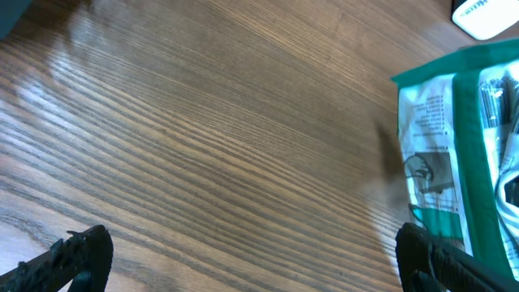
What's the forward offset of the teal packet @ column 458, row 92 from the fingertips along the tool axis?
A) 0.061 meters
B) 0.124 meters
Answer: B)
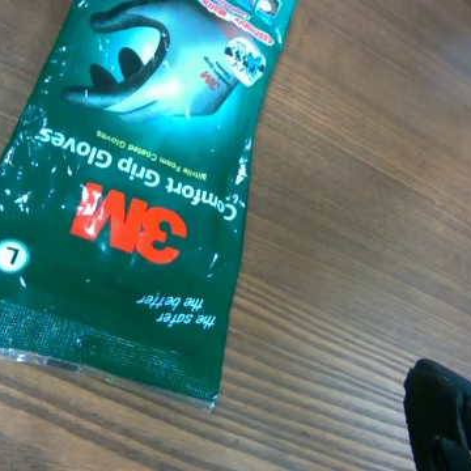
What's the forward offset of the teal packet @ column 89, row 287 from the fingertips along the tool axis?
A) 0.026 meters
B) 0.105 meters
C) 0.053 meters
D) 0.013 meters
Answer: B)
